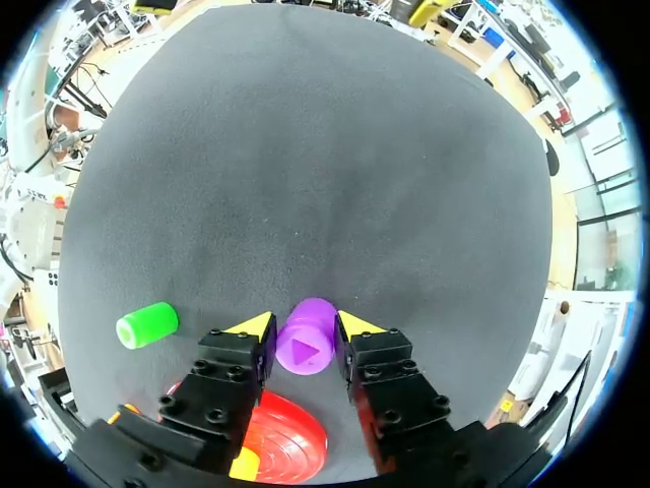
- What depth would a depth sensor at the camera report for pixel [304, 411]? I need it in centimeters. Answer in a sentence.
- The depth of pixel [304, 411] is 13.6 cm.
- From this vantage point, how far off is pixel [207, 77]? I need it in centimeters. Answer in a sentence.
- Looking through the camera, pixel [207, 77] is about 16.1 cm away.
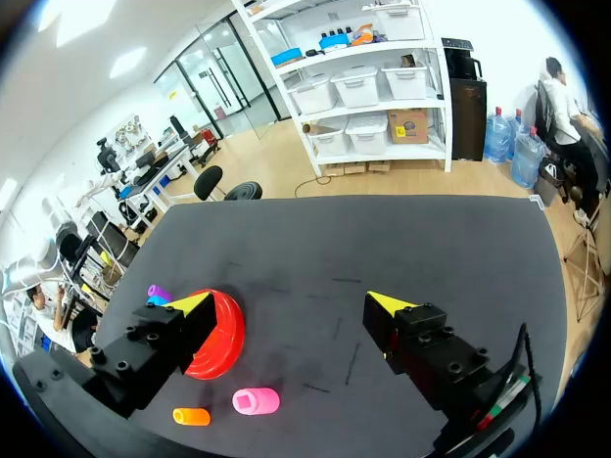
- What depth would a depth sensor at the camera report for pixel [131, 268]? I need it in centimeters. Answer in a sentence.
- The depth of pixel [131, 268] is 56.1 cm.
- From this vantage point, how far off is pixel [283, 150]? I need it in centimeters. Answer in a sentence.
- Looking through the camera, pixel [283, 150] is about 237.6 cm away.
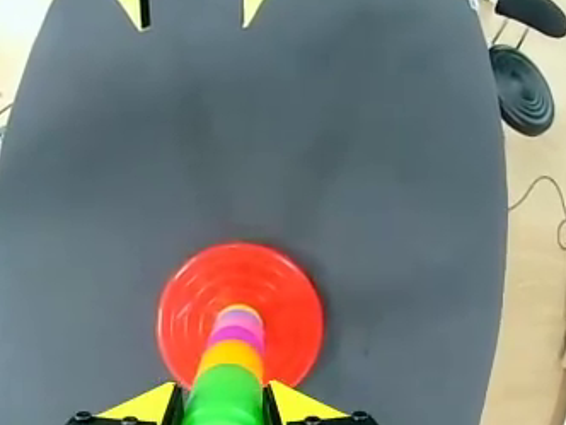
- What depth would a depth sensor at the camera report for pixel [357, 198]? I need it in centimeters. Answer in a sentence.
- The depth of pixel [357, 198] is 39.0 cm.
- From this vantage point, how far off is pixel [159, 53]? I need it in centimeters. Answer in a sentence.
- Looking through the camera, pixel [159, 53] is about 41.3 cm away.
